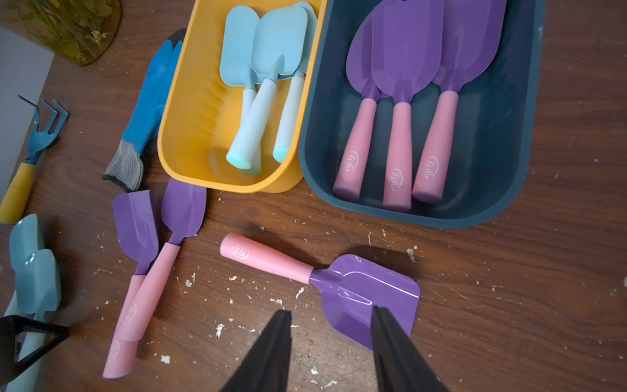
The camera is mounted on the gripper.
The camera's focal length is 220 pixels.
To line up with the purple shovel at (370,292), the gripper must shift right.
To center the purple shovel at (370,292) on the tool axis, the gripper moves 42 millimetres right and 77 millimetres down.
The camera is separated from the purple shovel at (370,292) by 205 millimetres.
